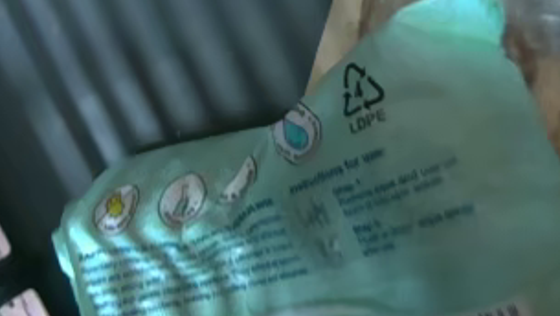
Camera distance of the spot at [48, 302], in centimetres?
16.2
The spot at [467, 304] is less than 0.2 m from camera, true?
yes
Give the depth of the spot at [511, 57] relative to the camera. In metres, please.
0.105
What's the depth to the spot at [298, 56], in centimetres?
15.1
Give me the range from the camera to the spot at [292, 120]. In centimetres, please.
11.8
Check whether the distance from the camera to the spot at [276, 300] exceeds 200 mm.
no
